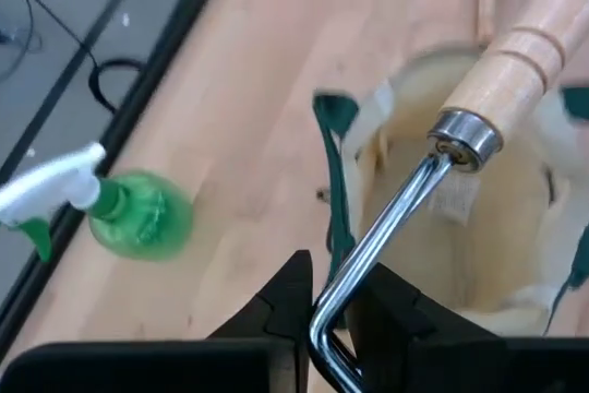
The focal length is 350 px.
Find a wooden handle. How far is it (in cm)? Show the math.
Pixel: (503, 86)
Opposite edges: (503, 35), (556, 77)
Apparent span = √((556 - 503)² + (77 - 35)²) = 68 px
Real span ≈ 1.5 cm
Distance from the camera = focal length × real span / apparent span = 350 × 1.5 / 68 = 7.7 cm
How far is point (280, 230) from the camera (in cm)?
36.0
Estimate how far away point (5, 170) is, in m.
1.460
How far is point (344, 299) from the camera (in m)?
0.078
